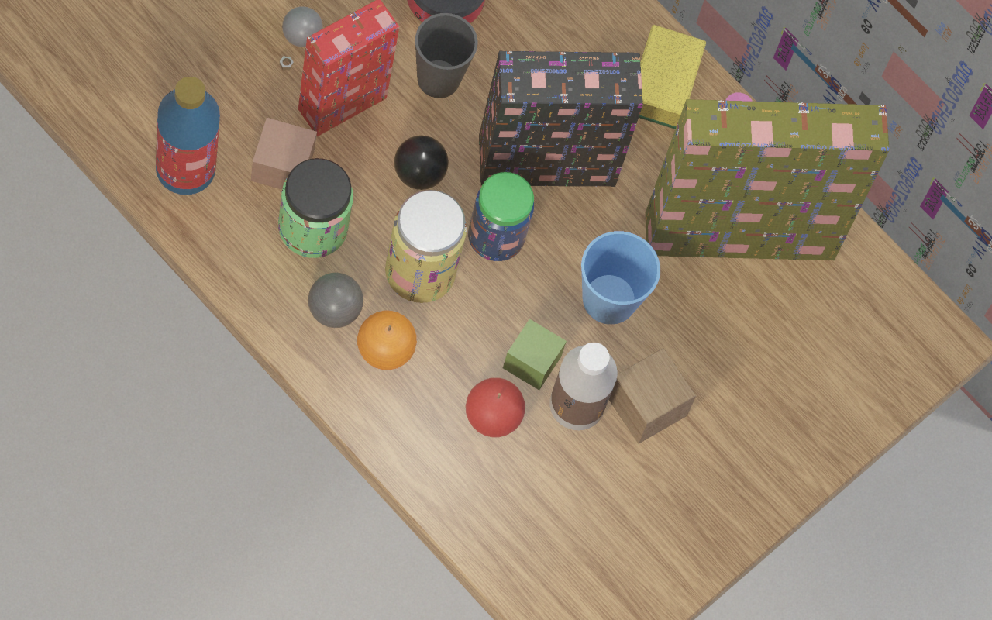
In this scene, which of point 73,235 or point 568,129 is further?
point 73,235

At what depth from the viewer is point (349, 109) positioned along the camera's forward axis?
366.6 cm

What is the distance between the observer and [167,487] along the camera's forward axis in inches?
165.63

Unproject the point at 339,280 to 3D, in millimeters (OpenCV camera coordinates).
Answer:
(-160, -30, 3560)

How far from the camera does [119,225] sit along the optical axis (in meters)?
4.328

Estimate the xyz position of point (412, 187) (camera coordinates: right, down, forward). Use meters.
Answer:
(-0.087, -0.128, 3.641)

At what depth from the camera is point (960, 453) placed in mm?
4333

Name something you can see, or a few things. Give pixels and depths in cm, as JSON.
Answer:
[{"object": "box", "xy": [561, 116], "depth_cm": 352.5}, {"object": "sponge", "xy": [668, 74], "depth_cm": 370.5}]

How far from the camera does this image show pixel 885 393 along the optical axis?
143.16 inches

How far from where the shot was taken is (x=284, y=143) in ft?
11.868

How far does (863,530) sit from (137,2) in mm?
1168

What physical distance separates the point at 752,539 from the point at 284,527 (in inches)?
32.47

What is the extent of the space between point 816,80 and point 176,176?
2.965ft

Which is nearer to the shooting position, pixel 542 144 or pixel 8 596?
pixel 542 144

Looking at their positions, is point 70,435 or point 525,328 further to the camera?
point 70,435

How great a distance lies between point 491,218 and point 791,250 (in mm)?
332

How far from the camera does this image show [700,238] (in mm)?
3625

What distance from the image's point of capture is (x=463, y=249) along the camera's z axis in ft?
11.965
